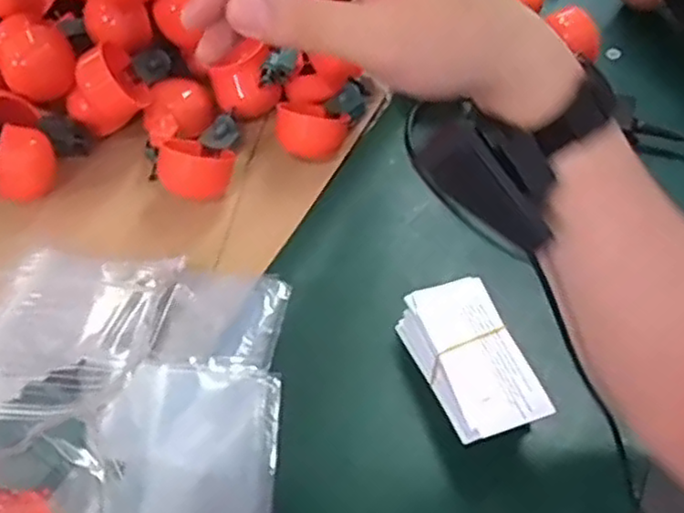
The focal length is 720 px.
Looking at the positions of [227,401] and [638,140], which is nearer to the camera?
[227,401]

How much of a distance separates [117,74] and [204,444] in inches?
12.92

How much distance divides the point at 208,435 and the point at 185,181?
216mm

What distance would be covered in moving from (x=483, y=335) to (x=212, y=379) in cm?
18.7

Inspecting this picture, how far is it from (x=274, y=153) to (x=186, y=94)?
0.323 ft

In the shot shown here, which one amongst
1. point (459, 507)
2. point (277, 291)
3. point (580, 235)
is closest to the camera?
point (580, 235)

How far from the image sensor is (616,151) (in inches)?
13.07

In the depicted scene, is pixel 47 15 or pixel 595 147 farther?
pixel 47 15

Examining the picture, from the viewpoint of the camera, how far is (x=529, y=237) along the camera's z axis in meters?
0.329

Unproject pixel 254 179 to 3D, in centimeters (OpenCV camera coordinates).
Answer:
(-7.6, -6.7, 62.8)

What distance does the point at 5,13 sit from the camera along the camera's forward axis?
0.669m

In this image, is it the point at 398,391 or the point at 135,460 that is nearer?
the point at 135,460

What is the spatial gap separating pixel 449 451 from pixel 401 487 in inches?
1.56

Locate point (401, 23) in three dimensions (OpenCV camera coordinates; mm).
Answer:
(23, -91, 281)

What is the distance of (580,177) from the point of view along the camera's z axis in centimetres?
32.7

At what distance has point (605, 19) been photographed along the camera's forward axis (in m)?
0.820

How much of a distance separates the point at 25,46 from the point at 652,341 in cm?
54.8

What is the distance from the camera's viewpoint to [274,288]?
545mm

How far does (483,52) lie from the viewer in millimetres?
299

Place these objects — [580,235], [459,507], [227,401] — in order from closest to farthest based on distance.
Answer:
1. [580,235]
2. [459,507]
3. [227,401]

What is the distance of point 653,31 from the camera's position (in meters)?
0.773

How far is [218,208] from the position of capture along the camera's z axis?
614mm

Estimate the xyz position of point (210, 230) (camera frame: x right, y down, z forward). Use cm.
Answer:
(-10.9, -2.1, 59.6)
